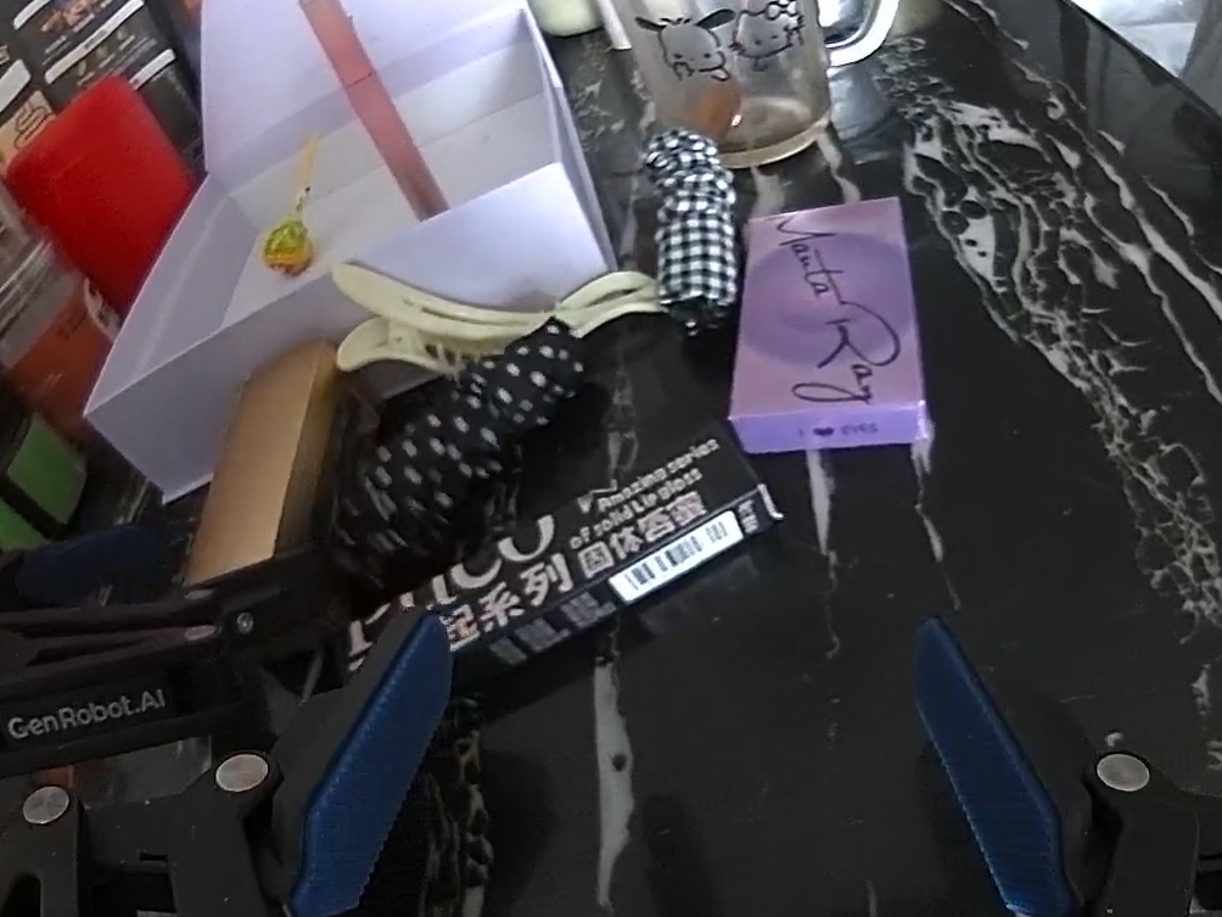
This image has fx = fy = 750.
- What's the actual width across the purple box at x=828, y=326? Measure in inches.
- 2.0 in
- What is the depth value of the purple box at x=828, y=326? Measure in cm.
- 20.3 cm
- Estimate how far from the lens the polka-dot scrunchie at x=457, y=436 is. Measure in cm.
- 20.8 cm
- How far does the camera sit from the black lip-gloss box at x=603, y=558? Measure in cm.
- 17.2 cm
